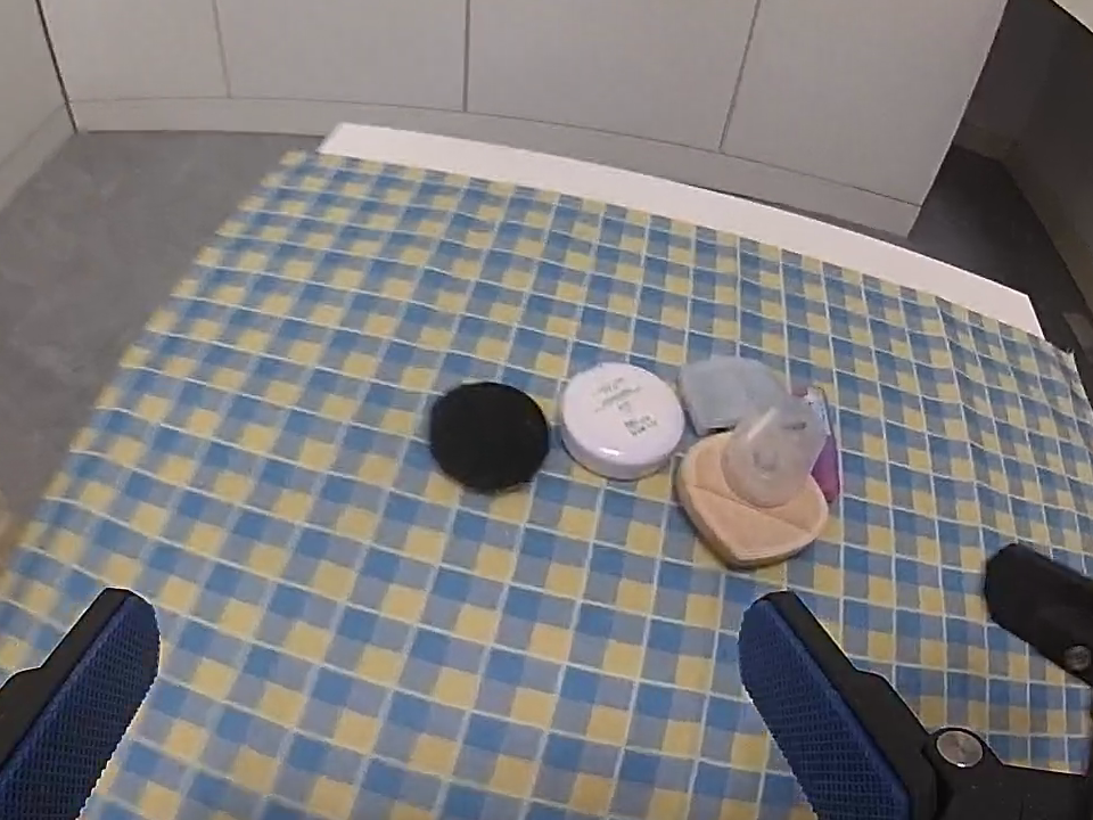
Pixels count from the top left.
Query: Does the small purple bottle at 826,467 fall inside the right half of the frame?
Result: yes
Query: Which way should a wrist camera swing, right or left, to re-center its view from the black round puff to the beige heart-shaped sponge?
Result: right
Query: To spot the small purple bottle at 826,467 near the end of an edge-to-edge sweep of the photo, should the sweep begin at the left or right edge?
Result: left
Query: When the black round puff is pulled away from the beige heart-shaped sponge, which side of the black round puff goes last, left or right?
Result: right
